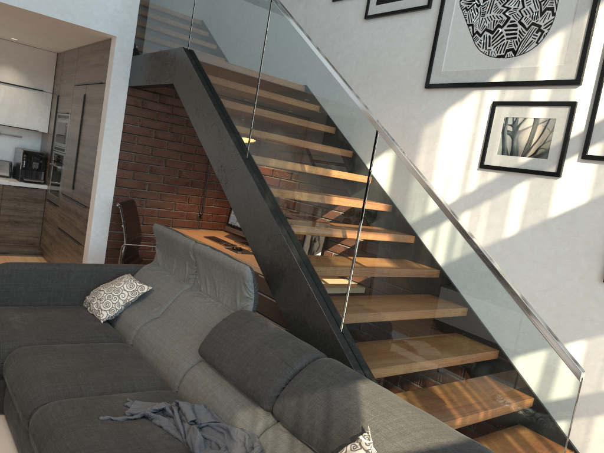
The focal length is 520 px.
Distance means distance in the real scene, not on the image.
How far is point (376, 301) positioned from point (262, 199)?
98 centimetres

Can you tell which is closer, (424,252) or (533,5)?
(424,252)

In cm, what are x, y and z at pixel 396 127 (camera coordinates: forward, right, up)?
(378, 68, 72)

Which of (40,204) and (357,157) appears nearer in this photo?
(357,157)

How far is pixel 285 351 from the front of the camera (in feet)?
7.49

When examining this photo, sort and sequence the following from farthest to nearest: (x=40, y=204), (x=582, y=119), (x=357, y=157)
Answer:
1. (x=40, y=204)
2. (x=582, y=119)
3. (x=357, y=157)

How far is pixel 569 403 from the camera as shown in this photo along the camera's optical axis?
5.31 feet

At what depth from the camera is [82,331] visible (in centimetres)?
299

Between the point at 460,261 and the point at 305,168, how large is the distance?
3.42ft

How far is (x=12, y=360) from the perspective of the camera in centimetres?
256

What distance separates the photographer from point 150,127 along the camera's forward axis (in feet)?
16.1

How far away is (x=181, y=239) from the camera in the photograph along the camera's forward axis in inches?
131

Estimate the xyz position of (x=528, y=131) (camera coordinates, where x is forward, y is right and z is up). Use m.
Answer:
(2.99, 1.29, 0.54)

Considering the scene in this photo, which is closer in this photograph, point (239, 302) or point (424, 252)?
point (424, 252)

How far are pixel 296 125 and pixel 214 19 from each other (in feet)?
4.36

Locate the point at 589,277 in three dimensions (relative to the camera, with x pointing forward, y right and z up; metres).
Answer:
(2.69, 1.48, -0.26)

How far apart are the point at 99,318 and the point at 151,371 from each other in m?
0.79

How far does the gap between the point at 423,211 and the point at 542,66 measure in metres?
1.47

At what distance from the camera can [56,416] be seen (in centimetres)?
206

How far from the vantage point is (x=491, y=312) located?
6.05 feet

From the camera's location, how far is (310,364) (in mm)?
2167

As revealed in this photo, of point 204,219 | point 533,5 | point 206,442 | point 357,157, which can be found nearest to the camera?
point 206,442

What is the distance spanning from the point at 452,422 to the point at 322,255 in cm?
97
